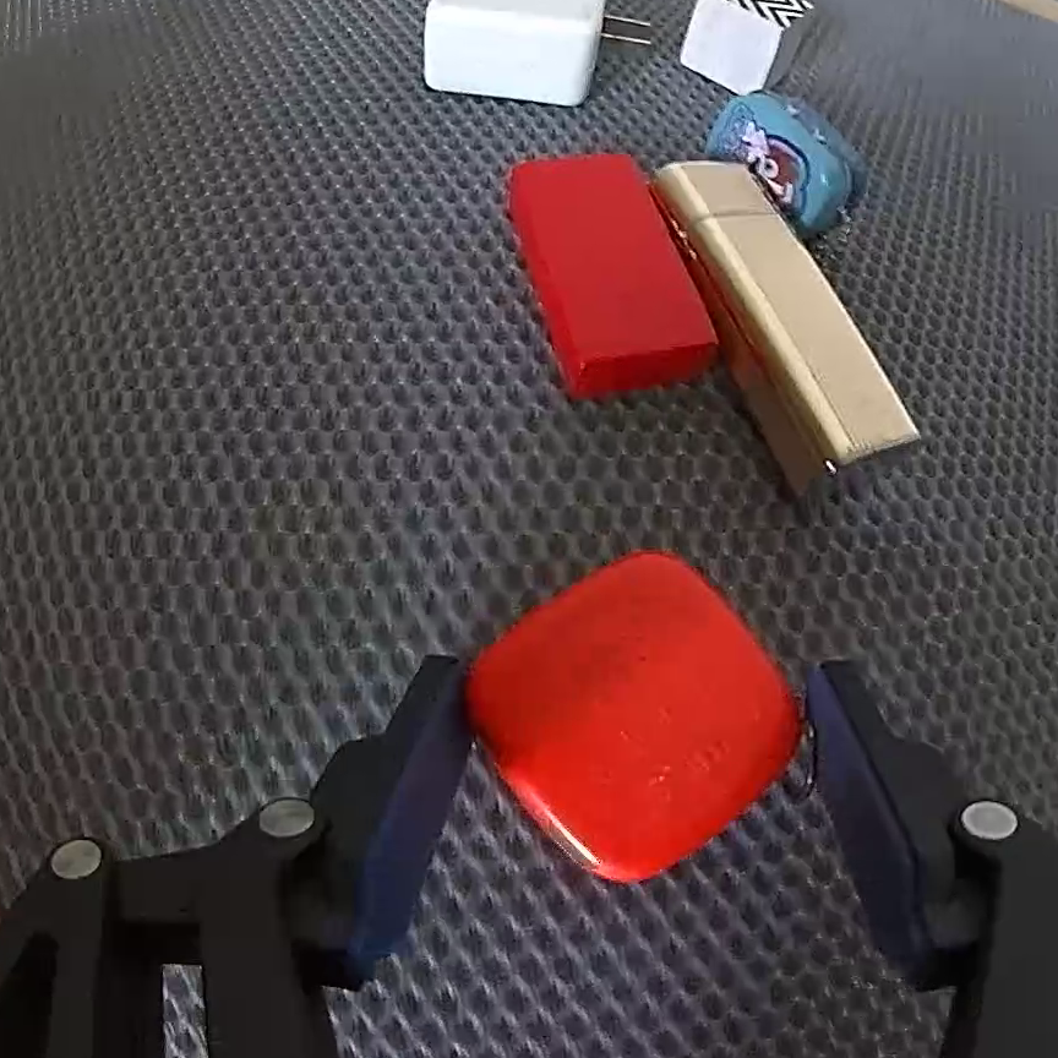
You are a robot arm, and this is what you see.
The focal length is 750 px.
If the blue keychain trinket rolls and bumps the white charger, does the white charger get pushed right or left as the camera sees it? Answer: left
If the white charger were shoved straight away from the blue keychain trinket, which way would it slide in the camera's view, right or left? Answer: left
